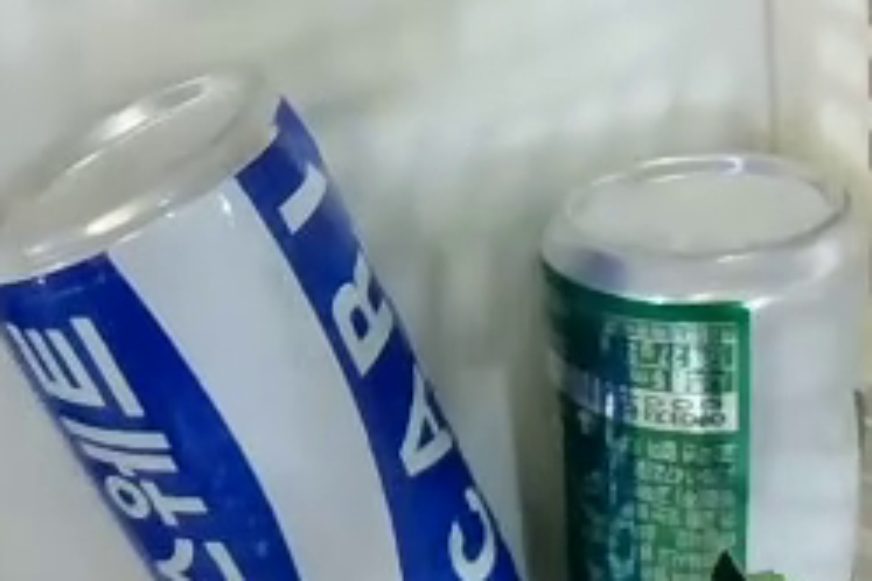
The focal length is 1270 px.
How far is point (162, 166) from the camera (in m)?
0.162
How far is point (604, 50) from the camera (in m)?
0.205
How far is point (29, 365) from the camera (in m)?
0.166
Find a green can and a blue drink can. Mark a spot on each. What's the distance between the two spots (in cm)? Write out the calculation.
Green can: at (709, 470), depth ≈ 18.3 cm
Blue drink can: at (260, 470), depth ≈ 16.4 cm
Offset across the image ≈ 6.6 cm
Depth offset = 18.3 - 16.4 = 1.9 cm
Distance = √(offset across the image² + depth offset²) = √(6.6² + 1.9²) = 6.9 cm
